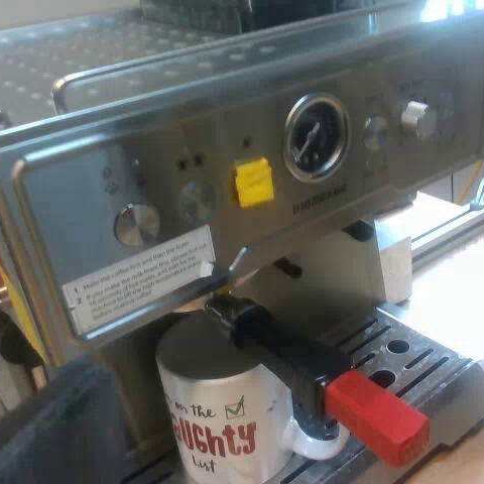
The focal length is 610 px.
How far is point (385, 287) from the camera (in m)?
0.640
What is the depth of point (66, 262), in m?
0.245
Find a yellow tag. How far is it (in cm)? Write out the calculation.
Location: (253, 182)
Endpoints: (250, 162), (258, 205)
Apparent span = sqrt((258 - 250)**2 + (205 - 162)**2) = 44 px
True span ~ 2.2 cm
Depth = focal length * true span / apparent span = 610 * 2.2 / 44 = 30.5 cm
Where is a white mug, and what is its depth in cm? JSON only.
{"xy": [222, 424], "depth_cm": 36.8}
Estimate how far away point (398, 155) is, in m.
0.367
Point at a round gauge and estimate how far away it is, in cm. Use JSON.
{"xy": [317, 137], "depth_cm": 31.8}
